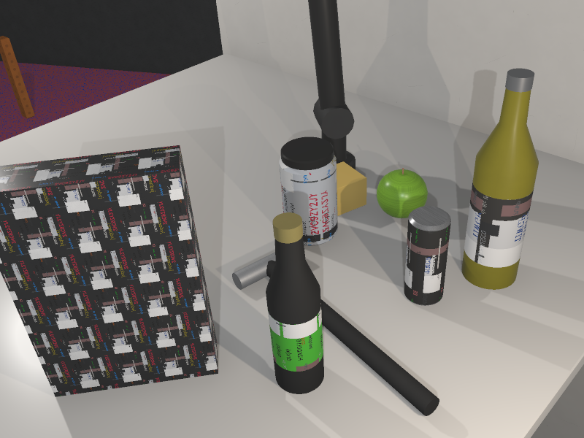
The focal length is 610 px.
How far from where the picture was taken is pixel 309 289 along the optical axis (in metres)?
0.64

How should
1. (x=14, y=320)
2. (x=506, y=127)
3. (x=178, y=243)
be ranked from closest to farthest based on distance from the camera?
1. (x=178, y=243)
2. (x=506, y=127)
3. (x=14, y=320)

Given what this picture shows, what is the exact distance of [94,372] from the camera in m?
0.72

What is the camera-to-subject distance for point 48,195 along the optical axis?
0.58 m

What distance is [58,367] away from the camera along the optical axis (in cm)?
71.3

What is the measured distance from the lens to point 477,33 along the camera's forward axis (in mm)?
1133

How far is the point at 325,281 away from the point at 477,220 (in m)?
0.23

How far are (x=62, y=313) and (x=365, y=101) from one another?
2.960ft

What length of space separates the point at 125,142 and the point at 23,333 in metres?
0.55

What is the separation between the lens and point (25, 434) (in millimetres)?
699

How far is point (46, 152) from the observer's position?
126.9 centimetres

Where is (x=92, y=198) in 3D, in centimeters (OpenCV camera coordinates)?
(-19.4, -2.0, 59.1)

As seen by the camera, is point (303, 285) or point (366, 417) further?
point (366, 417)

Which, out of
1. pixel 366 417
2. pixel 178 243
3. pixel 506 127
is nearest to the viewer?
pixel 178 243

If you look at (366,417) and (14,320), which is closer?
(366,417)

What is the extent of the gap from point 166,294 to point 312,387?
0.21 metres

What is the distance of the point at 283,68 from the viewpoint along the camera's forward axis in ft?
5.09

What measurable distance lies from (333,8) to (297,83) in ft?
1.81

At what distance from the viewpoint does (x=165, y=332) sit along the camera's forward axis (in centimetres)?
70.3

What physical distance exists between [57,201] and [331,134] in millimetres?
556

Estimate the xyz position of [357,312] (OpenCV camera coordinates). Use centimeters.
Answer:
(8.9, 12.8, 82.7)

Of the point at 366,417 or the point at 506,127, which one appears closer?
the point at 366,417

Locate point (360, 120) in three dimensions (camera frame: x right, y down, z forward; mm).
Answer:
(146, -212, 1303)
